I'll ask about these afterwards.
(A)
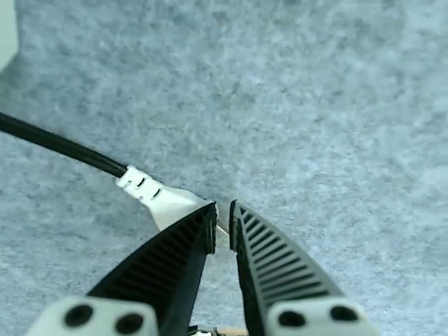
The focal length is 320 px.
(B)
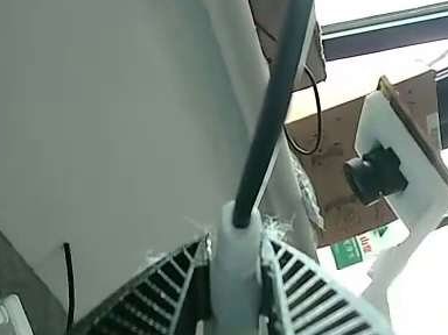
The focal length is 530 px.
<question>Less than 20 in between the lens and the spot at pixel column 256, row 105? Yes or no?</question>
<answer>yes</answer>
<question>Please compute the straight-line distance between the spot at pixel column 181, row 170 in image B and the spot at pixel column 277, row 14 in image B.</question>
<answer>around 6.6 in</answer>
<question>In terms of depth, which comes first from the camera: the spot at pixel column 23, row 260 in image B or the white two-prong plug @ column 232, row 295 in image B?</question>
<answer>the white two-prong plug @ column 232, row 295 in image B</answer>
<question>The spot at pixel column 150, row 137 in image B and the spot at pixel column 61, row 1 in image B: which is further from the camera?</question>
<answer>the spot at pixel column 150, row 137 in image B</answer>
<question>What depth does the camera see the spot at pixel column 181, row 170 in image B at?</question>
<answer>around 19.5 in</answer>
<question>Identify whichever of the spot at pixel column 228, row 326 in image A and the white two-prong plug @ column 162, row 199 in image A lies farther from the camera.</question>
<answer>the spot at pixel column 228, row 326 in image A</answer>
